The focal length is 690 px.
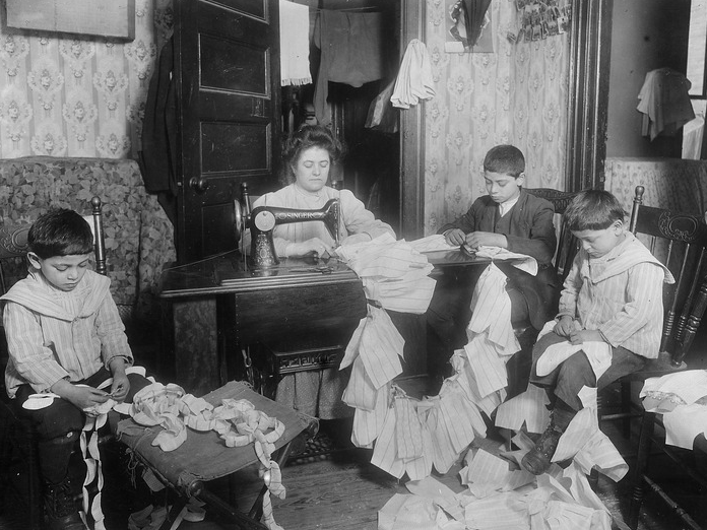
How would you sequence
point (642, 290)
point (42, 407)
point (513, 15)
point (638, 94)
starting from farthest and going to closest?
1. point (638, 94)
2. point (513, 15)
3. point (642, 290)
4. point (42, 407)

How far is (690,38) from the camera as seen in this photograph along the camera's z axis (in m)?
5.20

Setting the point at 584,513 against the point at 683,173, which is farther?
the point at 683,173

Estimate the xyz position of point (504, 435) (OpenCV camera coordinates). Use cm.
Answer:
(65, 73, 295)

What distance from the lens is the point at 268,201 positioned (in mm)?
3229

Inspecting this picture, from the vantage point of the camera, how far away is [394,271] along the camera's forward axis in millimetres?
2486

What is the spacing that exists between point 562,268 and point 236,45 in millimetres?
2147

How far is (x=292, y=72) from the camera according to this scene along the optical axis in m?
4.51

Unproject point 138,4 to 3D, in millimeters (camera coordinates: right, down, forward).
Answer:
(-1427, -1729, 4571)

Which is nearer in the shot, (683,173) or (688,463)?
(688,463)

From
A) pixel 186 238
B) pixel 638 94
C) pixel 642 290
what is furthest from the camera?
pixel 638 94

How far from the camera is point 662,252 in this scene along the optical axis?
4012mm

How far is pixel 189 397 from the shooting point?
212 centimetres

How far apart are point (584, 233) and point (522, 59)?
2236mm

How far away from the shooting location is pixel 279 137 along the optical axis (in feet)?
14.4

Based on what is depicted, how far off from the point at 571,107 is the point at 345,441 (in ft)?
7.28

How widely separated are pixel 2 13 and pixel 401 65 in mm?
2461

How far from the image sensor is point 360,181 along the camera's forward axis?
216 inches

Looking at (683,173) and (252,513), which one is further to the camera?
(683,173)

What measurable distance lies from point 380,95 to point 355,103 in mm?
921

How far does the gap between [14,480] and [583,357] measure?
2162 millimetres

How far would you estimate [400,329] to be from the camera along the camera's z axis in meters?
3.25

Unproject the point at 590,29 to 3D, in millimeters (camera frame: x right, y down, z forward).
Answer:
(1251, -1240, 3655)
